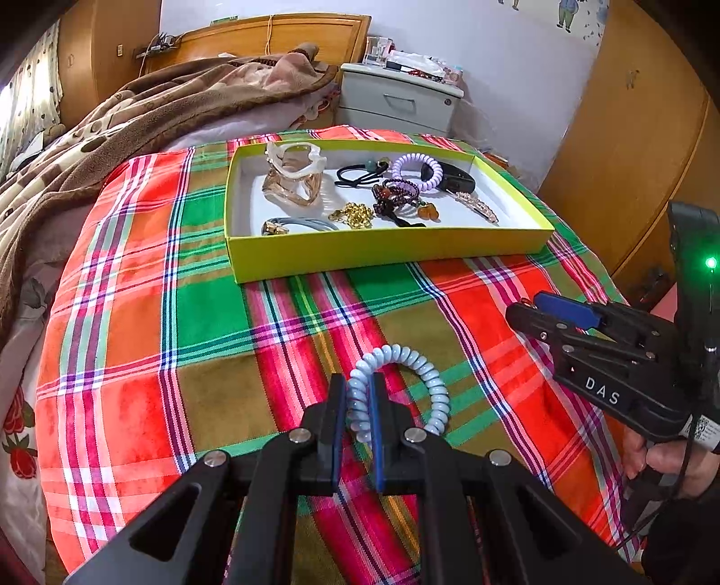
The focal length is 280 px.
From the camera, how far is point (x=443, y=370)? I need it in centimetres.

14.4 centimetres.

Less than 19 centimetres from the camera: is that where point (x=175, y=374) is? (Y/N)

Y.

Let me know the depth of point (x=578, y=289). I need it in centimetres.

21.8 centimetres.

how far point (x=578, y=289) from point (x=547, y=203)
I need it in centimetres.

121.3 centimetres.

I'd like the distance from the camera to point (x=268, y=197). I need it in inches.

8.1 inches.

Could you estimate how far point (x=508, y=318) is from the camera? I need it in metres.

0.171 metres.

